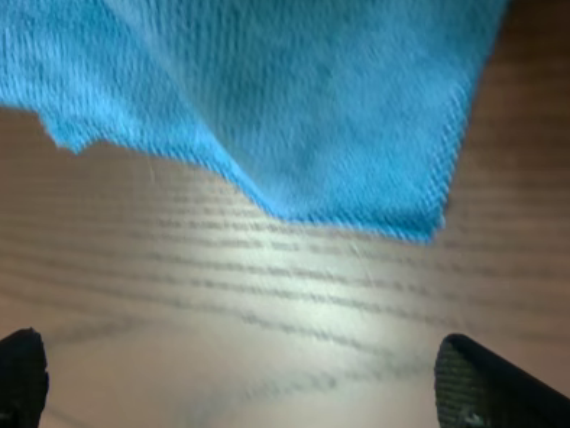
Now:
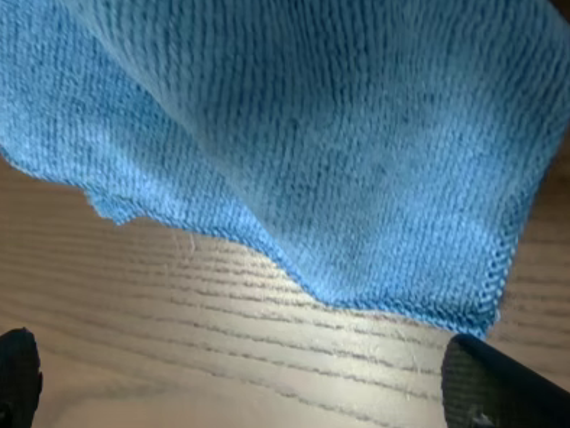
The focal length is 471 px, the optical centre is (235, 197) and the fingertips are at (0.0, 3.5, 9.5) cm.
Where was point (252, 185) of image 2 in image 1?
[199, 84]
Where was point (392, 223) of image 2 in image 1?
[342, 133]
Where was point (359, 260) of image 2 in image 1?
[311, 173]
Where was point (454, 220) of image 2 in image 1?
[401, 129]
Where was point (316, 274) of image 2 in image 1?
[269, 185]
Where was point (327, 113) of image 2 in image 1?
[269, 4]
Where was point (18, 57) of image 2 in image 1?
out of view
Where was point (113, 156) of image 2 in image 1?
[65, 74]
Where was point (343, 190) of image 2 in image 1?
[290, 91]
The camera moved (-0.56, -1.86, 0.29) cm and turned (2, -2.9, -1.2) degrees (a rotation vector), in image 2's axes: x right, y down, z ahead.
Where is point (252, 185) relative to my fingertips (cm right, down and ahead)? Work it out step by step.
Match in image 1: (199, 84)
Lens distortion: small
Corrected for the turn = (199, 84) rotated by (-2, 2.9, 1.2) degrees = (225, 101)
Shift in y = 101 - 185 = -84 px
Pixels from centre = 101 - 197 = -96 px
Depth = (focal length * move down - pixels from centre * move ahead) / shift = (471 * (-1.86) - (-96) * 0.29) / (-84) = (-876.06 - (-27.84)) / (-84) = -848.22 / (-84) = 10.1 cm
Right of the camera = (x - centre x) * depth / focal length = (252 - 235) * 10.1 / 471 = 0.4 cm
Down from the camera = (y - centre y) * depth / focal length = (185 - 197) * 10.1 / 471 = -0.3 cm
Offset = (right, down, depth) - fingertips = (0.4, -0.3, 10.1) - (0.0, 3.5, 9.5) = (0.4, -3.8, 0.6) cm
If I closed now, would that point be between the fingertips? no
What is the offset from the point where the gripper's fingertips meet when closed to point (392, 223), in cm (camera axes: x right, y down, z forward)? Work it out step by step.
Match in image 1: (342, 133)
Lens distortion: small
Corrected for the turn = (342, 133) rotated by (-2, 2.9, 1.2) degrees = (368, 151)
Shift in y = 151 - 223 = -72 px
Pixels from centre = 151 - 197 = -46 px
Depth = (focal length * move down - pixels from centre * move ahead) / shift = (471 * (-1.86) - (-46) * 0.29) / (-72) = (-876.06 - (-13.34)) / (-72) = -862.72 / (-72) = 12.0 cm
Right of the camera = (x - centre x) * depth / focal length = (392 - 235) * 12.0 / 471 = 4.0 cm
Down from the camera = (y - centre y) * depth / focal length = (223 - 197) * 12.0 / 471 = 0.7 cm
Offset = (right, down, depth) - fingertips = (4.0, 0.7, 12.0) - (0.0, 3.5, 9.5) = (4.0, -2.8, 2.5) cm
If I closed now, would that point be between the fingertips? no
